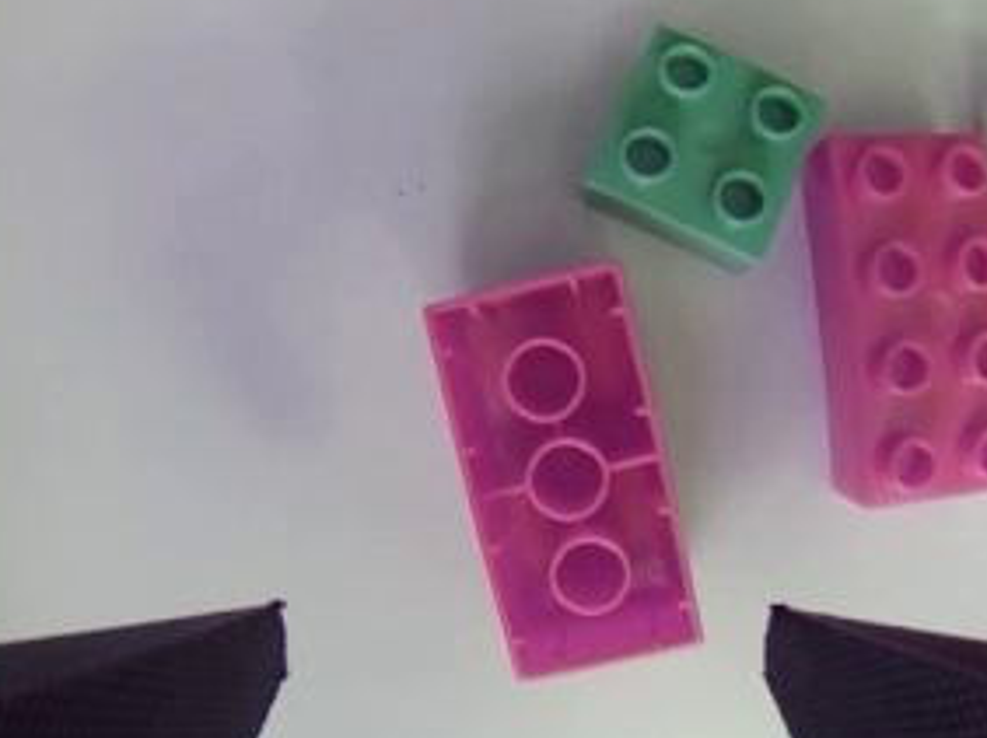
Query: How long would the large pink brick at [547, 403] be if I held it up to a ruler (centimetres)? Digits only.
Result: 6.2
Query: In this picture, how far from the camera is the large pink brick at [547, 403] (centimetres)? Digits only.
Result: 12.4
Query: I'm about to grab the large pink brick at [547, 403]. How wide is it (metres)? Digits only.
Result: 0.032
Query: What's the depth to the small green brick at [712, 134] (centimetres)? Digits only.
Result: 12.0
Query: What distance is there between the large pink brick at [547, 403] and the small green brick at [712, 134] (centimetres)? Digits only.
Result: 5.1
